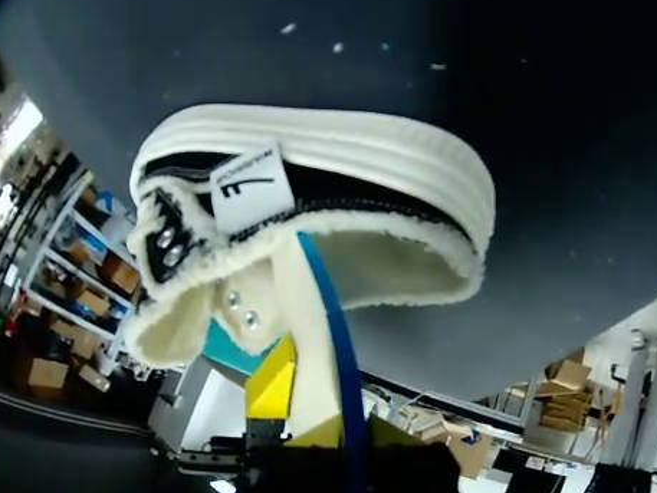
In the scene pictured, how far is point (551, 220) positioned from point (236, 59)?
0.17 metres

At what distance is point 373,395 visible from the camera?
1440 millimetres

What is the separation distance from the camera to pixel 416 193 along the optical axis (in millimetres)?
102

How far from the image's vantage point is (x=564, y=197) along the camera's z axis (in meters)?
0.10

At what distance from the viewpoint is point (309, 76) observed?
11.8cm

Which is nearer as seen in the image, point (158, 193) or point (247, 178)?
point (247, 178)

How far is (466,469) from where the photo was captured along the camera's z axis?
4.204ft

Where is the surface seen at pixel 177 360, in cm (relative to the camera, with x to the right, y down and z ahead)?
(-9.6, 6.6, 16.1)

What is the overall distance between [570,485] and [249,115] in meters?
3.99

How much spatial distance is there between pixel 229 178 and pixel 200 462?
0.17 m

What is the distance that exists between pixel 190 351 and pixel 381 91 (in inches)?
6.90

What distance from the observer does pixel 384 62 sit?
0.320ft

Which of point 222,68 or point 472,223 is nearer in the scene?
point 472,223

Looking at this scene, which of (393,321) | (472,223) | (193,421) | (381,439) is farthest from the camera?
(193,421)

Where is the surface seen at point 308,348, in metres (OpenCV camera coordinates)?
(-0.008, 0.039, 0.111)

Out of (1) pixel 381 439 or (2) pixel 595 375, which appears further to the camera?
(2) pixel 595 375

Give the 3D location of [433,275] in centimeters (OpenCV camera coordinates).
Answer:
(4.7, 1.2, 13.1)

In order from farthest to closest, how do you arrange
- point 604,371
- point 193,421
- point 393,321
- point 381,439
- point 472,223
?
point 193,421 > point 604,371 > point 393,321 > point 472,223 > point 381,439

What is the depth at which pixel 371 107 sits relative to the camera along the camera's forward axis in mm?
119

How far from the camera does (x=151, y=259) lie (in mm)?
128

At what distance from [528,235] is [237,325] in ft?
0.58

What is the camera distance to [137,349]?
0.440 feet

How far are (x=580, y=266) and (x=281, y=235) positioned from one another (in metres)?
0.15
